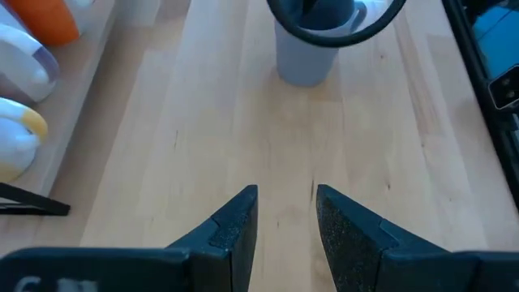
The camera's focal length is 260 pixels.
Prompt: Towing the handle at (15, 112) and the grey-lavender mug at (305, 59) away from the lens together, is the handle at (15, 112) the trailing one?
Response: yes

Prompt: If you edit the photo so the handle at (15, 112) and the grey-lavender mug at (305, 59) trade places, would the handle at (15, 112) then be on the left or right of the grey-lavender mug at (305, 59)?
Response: right

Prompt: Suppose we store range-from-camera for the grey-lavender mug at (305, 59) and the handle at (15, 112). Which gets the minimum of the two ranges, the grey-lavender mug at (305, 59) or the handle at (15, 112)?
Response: the handle

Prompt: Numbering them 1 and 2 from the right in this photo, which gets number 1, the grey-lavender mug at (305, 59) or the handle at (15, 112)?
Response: the grey-lavender mug

